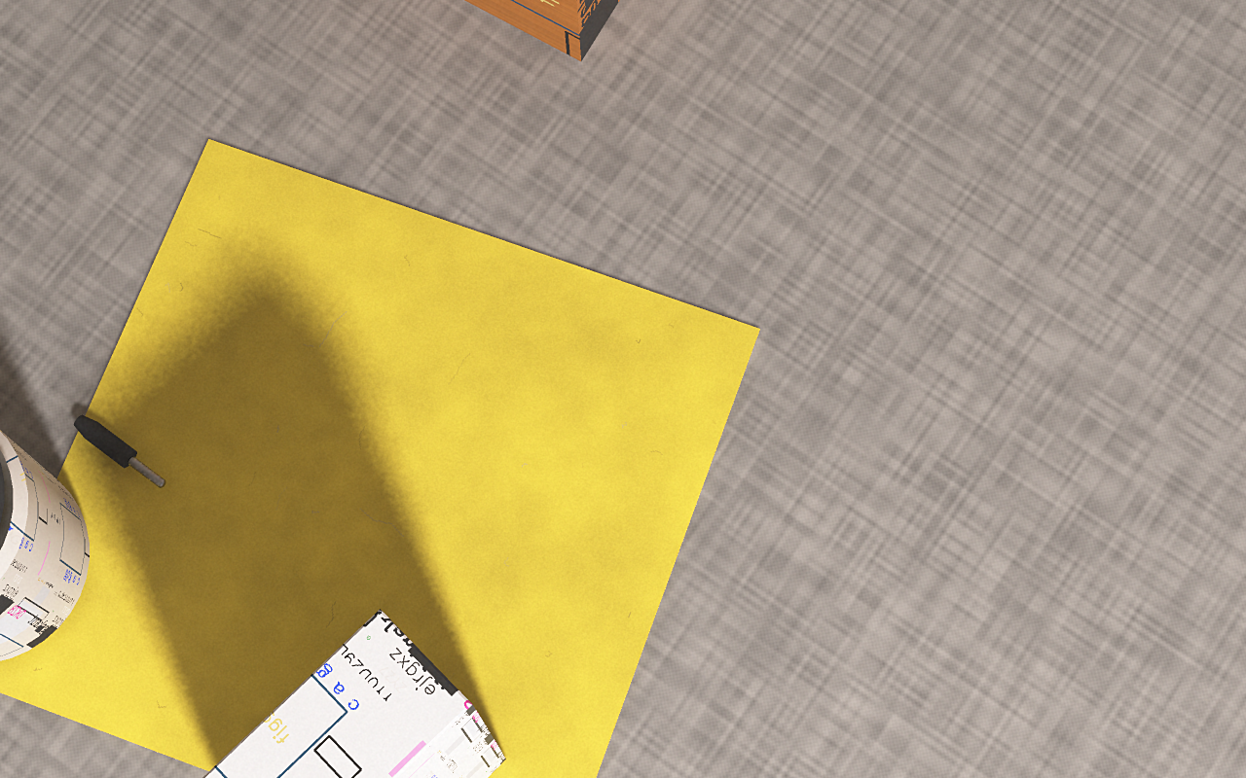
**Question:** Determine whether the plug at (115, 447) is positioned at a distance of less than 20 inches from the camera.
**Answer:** Nope.

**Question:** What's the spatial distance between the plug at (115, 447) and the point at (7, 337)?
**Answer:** roughly 2.8 inches

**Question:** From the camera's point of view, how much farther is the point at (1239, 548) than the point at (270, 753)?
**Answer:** Around 7.4 inches deeper.

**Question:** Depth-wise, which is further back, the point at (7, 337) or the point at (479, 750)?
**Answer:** It's the point at (7, 337).

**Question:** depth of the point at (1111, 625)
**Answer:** That's 34.3 inches.

